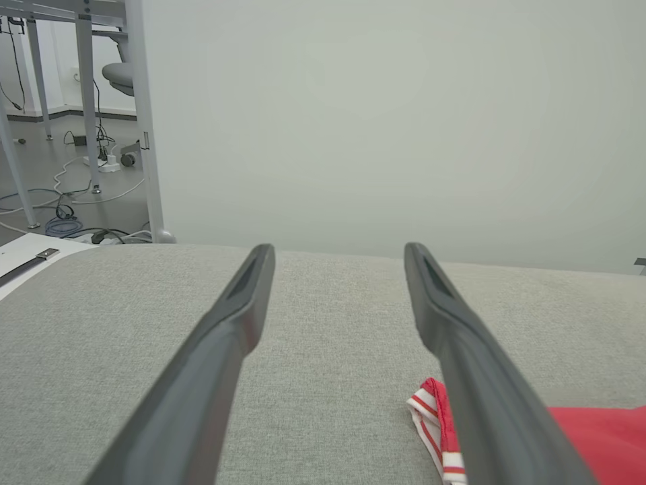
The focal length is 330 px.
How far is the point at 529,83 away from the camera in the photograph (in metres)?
0.58

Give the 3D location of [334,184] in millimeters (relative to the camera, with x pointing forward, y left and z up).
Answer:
(678, -23, 120)

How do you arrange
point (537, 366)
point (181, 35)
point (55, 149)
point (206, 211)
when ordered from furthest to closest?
1. point (55, 149)
2. point (206, 211)
3. point (181, 35)
4. point (537, 366)

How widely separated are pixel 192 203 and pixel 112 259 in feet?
0.94

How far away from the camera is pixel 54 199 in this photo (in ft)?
4.45

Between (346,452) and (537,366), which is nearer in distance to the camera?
(346,452)

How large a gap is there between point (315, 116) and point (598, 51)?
525 mm

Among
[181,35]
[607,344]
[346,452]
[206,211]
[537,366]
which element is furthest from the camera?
[206,211]

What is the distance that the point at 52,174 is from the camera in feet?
5.21

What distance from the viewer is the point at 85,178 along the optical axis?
1.59 m

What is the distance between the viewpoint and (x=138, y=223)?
1255 mm

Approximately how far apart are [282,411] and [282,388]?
20 mm

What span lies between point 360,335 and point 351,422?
0.09 meters

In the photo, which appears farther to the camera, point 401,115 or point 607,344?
point 401,115

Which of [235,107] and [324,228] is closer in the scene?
[235,107]

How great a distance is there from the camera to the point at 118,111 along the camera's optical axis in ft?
7.65

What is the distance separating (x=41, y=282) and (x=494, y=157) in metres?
0.77

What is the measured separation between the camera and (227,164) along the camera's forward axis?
655 mm

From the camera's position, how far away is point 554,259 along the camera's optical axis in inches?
30.65

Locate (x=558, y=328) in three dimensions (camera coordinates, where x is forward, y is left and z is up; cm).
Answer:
(37.9, -27.5, -10.0)

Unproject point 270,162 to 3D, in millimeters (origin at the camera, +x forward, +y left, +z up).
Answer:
(653, 106, 161)

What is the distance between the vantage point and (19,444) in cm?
21.8

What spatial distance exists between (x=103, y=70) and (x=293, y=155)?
1602 millimetres
